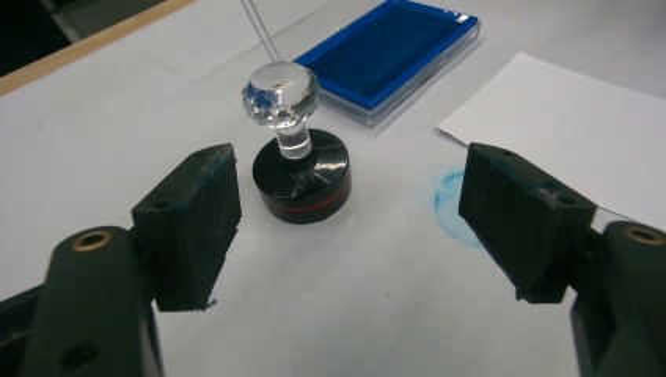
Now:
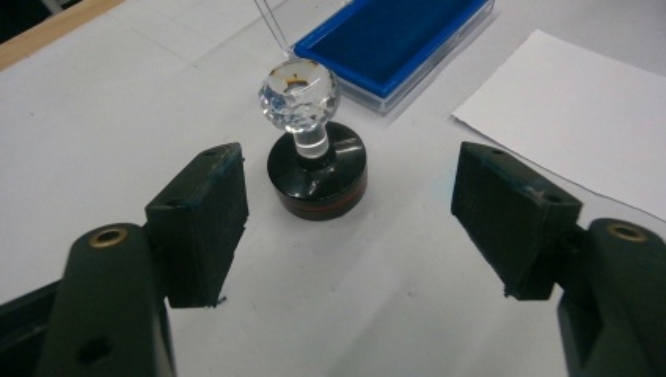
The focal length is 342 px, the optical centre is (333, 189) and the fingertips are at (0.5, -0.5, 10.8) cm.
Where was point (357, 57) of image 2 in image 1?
[347, 74]
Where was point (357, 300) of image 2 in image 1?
[334, 301]
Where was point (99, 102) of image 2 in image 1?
[103, 116]
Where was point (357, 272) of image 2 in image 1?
[336, 274]
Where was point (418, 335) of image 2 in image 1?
[395, 337]
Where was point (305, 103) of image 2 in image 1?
[286, 101]
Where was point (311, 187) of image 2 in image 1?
[294, 189]
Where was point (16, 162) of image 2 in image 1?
[17, 168]
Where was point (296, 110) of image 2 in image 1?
[276, 108]
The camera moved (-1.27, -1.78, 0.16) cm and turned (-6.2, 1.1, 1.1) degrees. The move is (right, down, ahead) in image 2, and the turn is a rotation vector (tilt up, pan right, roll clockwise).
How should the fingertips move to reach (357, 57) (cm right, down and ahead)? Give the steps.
In image 1: (347, 74)
Lens distortion: small
Without the rotation = (347, 74) rotated by (6.2, -1.1, -1.1) degrees = (338, 31)
Shift in y = 31 − 57 = -26 px
Pixels from centre = 31 − 189 = -158 px
Depth = (focal length × move down − pixels from centre × move ahead) / shift = (342 × (-1.78) − (-158) × 0.16) / (-26) = (-608.76 − (-25.28)) / (-26) = -583.48 / (-26) = 22.4 cm
Right of the camera = (x − centre x) × depth / focal length = (357 − 333) × 22.4 / 342 = 1.6 cm
Down from the camera = (y − centre y) × depth / focal length = (57 − 189) × 22.4 / 342 = -8.6 cm
Offset = (right, down, depth) − fingertips = (1.6, -8.6, 22.4) − (0.5, -0.5, 10.8) = (1.1, -8.1, 11.6) cm
If I closed now, would that point be between the fingertips? no
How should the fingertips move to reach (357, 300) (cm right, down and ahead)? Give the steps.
In image 1: (334, 301)
Lens distortion: small
Without the rotation = (334, 301) rotated by (6.2, -1.1, -1.1) degrees = (329, 261)
Shift in y = 261 − 300 = -39 px
Pixels from centre = 261 − 189 = 72 px
Depth = (focal length × move down − pixels from centre × move ahead) / shift = (342 × (-1.78) − 72 × 0.16) / (-39) = (-608.76 − 11.52) / (-39) = -620.28 / (-39) = 15.9 cm
Right of the camera = (x − centre x) × depth / focal length = (357 − 333) × 15.9 / 342 = 1.1 cm
Down from the camera = (y − centre y) × depth / focal length = (300 − 189) × 15.9 / 342 = 5.2 cm
Offset = (right, down, depth) − fingertips = (1.1, 5.2, 15.9) − (0.5, -0.5, 10.8) = (0.6, 5.7, 5.1) cm
If I closed now, would that point be between the fingertips? no
